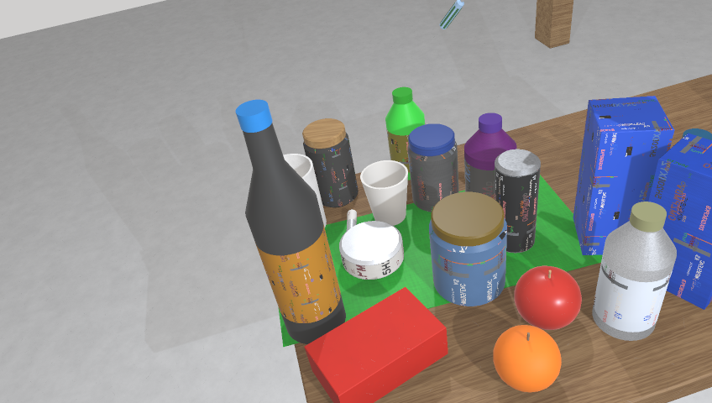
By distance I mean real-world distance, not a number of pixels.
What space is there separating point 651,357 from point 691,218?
0.151m

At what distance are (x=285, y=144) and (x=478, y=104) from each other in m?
0.926

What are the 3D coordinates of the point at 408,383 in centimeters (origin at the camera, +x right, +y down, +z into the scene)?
(5.7, 19.8, 59.5)

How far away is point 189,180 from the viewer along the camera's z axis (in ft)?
8.008

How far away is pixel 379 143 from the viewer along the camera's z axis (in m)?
2.445

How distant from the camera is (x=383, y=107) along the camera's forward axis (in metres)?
2.690

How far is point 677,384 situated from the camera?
54.9 cm

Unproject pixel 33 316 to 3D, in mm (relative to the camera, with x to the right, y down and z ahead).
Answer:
(-1134, 403, 1920)

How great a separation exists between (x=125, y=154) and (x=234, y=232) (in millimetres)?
970

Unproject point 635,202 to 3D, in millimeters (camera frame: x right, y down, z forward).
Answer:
(324, 1, 635)

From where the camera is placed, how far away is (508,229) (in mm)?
692

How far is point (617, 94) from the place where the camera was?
2469 millimetres

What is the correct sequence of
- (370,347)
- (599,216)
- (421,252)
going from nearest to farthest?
(370,347) → (599,216) → (421,252)

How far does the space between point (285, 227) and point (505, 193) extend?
0.921 feet

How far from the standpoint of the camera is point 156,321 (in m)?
1.814

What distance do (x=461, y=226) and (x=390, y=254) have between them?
5.06 inches

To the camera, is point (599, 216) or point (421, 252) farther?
point (421, 252)

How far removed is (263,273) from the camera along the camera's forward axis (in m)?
1.915

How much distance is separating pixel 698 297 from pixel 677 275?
0.031 meters

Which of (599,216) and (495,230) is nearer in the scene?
(495,230)

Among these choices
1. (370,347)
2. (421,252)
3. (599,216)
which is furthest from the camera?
(421,252)

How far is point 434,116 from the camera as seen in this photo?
100.68 inches

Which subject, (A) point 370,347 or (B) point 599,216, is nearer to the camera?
(A) point 370,347
